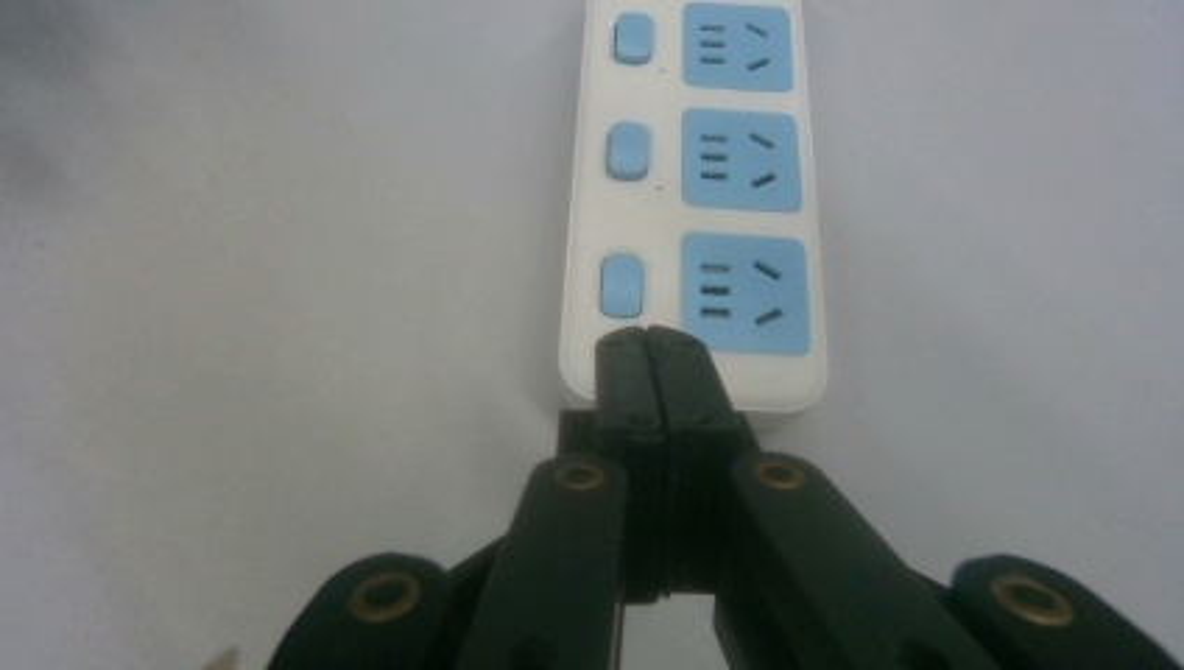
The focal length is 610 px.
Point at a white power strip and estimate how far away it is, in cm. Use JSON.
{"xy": [693, 235], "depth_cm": 16.9}
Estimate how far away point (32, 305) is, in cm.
18.8
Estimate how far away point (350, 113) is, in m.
0.21
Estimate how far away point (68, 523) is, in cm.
16.9
